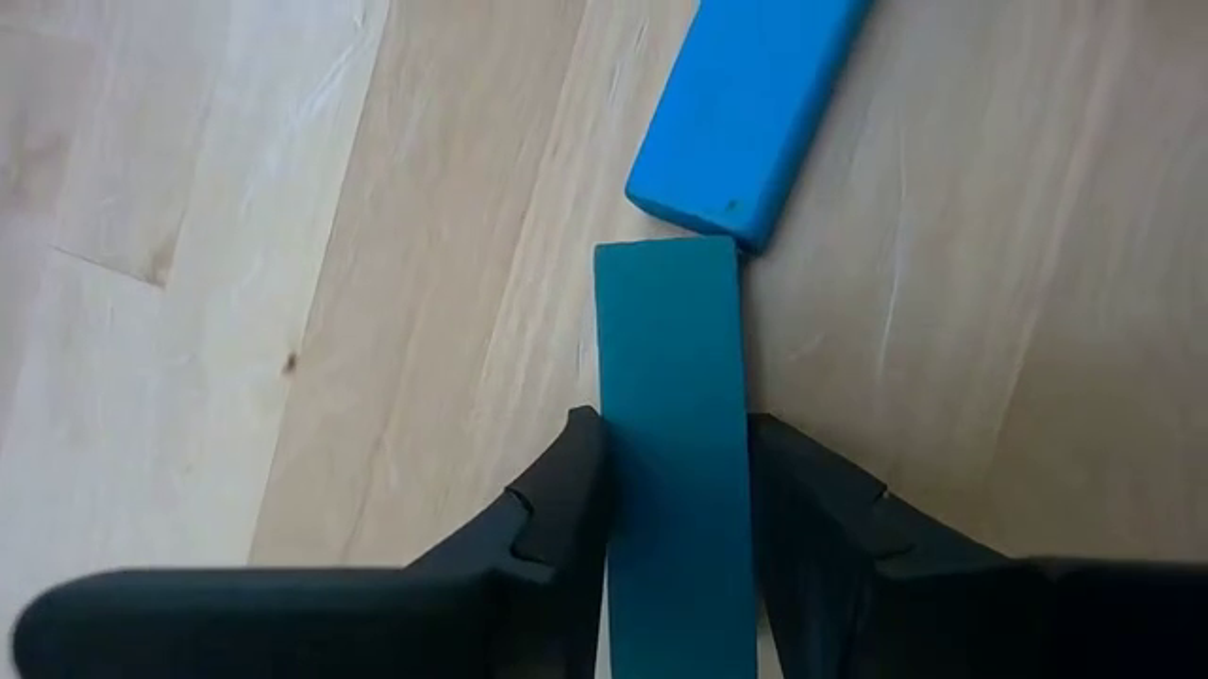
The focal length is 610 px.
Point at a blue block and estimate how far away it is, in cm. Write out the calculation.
Pixel: (765, 48)
Edges: (672, 70), (814, 130)
Span in pixels = √((814 − 672)² + (130 − 70)²) = 154 px
Real span ≈ 2.6 cm
Depth = focal length × real span / span in pixels = 610 × 2.6 / 154 = 10.3 cm
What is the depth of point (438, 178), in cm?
13.2
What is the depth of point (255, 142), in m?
0.147
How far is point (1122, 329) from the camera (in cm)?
9.5
